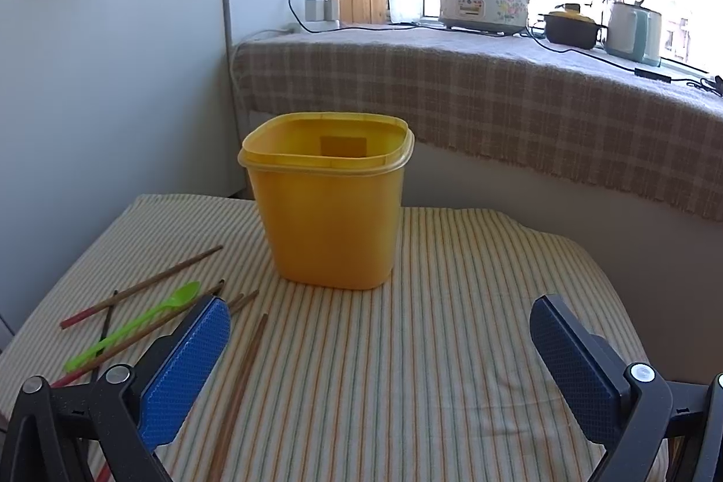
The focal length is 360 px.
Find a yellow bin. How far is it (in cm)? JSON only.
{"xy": [324, 173], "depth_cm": 25.3}
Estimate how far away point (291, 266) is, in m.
0.324
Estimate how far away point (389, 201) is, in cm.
28.2
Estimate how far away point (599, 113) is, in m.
0.344
